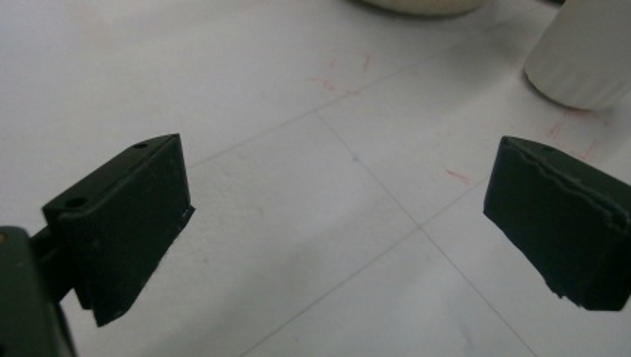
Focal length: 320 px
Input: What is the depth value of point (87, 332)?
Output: 0.13 meters
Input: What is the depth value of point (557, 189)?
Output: 0.07 meters
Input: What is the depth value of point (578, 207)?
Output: 0.07 meters
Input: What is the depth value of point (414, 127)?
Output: 0.20 meters
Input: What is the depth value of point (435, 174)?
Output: 0.18 meters
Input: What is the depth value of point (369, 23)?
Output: 0.25 meters
